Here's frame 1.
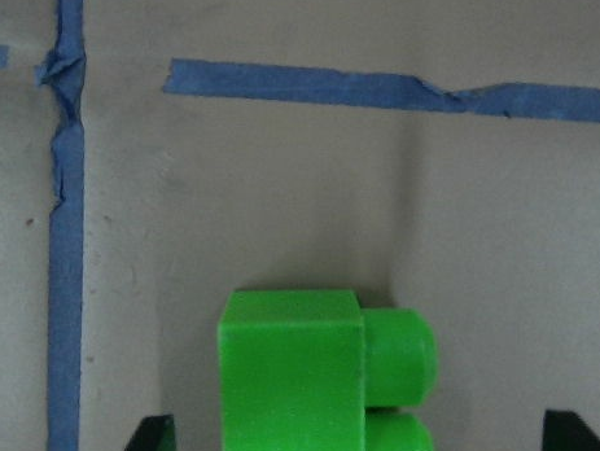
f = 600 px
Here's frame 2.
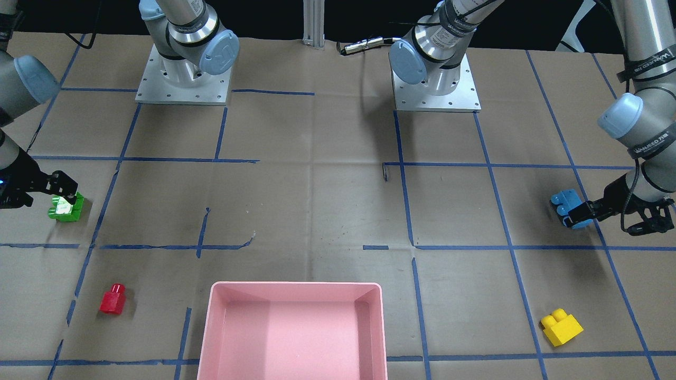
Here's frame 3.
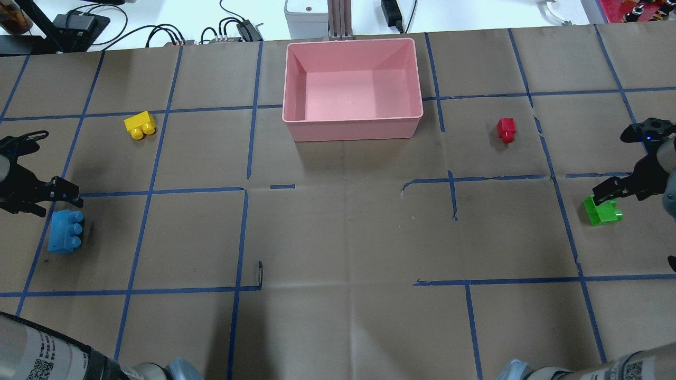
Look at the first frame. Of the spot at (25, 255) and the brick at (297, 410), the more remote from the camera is the spot at (25, 255).
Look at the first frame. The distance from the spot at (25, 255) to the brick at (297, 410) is ninety-six millimetres.
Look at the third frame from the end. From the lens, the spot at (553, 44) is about one hundred seventy-six millimetres away.
